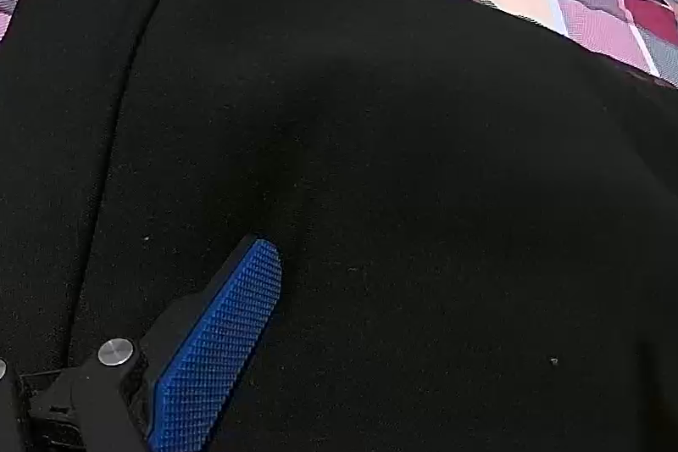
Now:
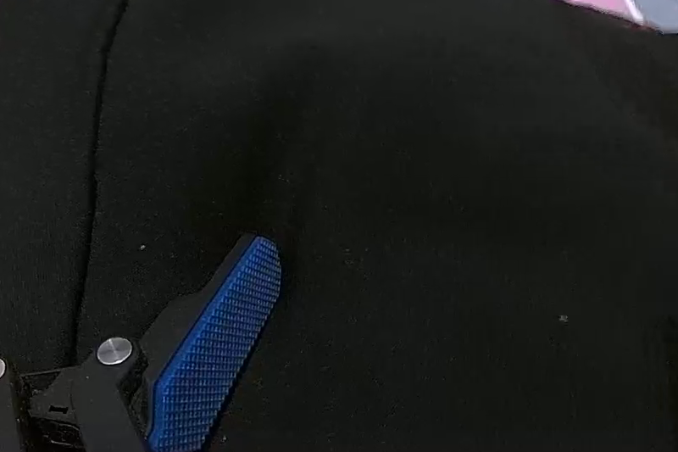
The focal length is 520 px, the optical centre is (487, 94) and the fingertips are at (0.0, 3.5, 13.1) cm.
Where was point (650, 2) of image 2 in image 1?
[667, 58]
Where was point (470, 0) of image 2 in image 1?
[493, 35]
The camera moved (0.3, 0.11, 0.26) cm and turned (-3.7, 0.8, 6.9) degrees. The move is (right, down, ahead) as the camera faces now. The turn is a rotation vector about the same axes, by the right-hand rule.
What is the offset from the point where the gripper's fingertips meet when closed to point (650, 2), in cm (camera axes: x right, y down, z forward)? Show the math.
Same point in image 1: (667, 58)
Lens distortion: small
With the camera's turn undone = (667, 58) rotated by (3.7, -0.8, -6.9) degrees = (653, 3)
Disparity in x = 653 - 650 = 3 px, too small to triangulate
Depth ≈ 33.3 cm
Right of the camera ≈ 10.9 cm
Down from the camera ≈ -6.1 cm
From the fingertips = (right, down, depth) - fingertips = (10.9, -6.1, 33.3) - (0.0, 3.5, 13.1) = (10.9, -9.6, 20.2) cm
Is that point where the fingertips would close? no
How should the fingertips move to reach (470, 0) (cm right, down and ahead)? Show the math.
Same point in image 1: (493, 35)
Lens distortion: too large to triangulate
Depth ≈ 17.5 cm
Right of the camera = (x - centre x) · depth / focal length = (470 - 487) · 17.5 / 520 = -0.6 cm
Down from the camera = (y - centre y) · depth / focal length = (0 - 94) · 17.5 / 520 = -3.2 cm
From the fingertips = (right, down, depth) - fingertips = (-0.6, -3.2, 17.5) - (0.0, 3.5, 13.1) = (-0.6, -6.7, 4.4) cm
Is that point where the fingertips would close? no
